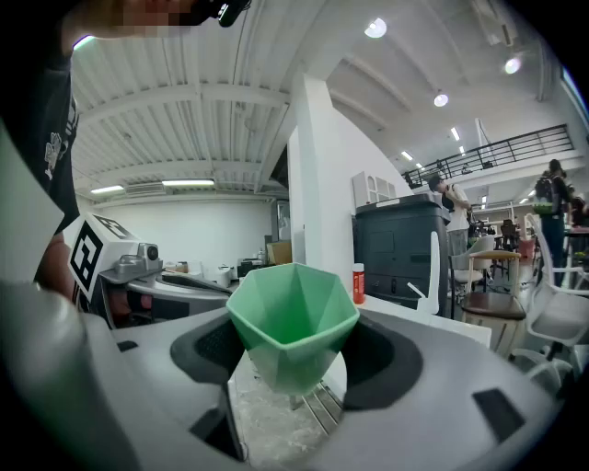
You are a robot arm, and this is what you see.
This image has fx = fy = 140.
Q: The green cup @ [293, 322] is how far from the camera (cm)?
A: 10.6
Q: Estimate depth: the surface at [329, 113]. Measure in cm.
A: 84.4
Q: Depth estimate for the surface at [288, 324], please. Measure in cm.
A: 10.5
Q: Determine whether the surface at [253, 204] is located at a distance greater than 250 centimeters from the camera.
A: Yes.
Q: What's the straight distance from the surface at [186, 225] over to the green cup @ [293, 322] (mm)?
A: 4523
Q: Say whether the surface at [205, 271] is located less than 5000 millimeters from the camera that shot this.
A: Yes.
